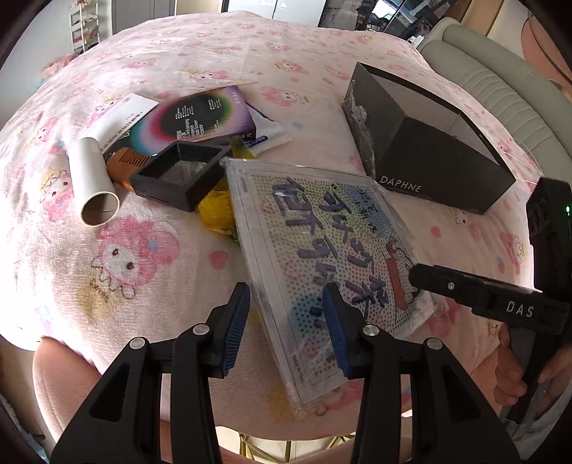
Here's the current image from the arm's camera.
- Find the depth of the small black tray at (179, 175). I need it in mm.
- 179 millimetres
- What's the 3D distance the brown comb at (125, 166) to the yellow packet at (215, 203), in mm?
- 103 millimetres
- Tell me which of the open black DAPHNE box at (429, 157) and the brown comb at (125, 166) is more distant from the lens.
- The open black DAPHNE box
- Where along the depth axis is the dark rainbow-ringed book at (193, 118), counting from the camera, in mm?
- 216 millimetres
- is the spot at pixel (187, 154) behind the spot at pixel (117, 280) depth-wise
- Yes
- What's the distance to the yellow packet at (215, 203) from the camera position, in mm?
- 173 millimetres
